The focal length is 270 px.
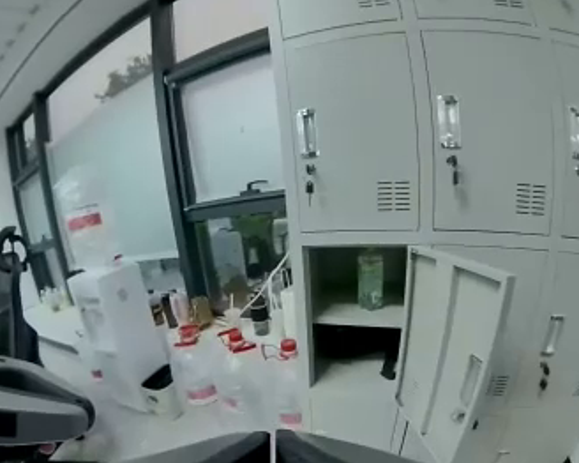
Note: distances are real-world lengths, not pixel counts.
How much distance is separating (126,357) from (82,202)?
0.86 metres

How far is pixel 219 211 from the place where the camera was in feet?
5.28

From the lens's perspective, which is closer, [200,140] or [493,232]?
[493,232]

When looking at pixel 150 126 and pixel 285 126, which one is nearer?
pixel 285 126

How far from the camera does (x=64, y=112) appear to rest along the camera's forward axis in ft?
6.89

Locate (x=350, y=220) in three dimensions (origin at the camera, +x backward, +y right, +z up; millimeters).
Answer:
(-621, 140, 29)

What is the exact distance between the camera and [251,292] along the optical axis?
169.4cm

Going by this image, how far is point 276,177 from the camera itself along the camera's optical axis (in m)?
1.50

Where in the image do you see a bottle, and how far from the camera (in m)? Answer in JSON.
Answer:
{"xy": [369, 278], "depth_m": 0.751}

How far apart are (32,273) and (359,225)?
404.8 centimetres

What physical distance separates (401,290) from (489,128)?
0.57m

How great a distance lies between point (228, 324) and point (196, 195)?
2.810ft

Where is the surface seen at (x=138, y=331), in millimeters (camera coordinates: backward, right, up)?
(-1303, -864, -535)

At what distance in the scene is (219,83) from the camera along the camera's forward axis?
60.62 inches

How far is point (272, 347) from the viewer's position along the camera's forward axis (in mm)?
1085

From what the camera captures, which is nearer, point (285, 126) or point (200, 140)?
point (285, 126)

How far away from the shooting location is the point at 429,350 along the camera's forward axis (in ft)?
1.67

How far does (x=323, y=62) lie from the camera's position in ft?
1.96
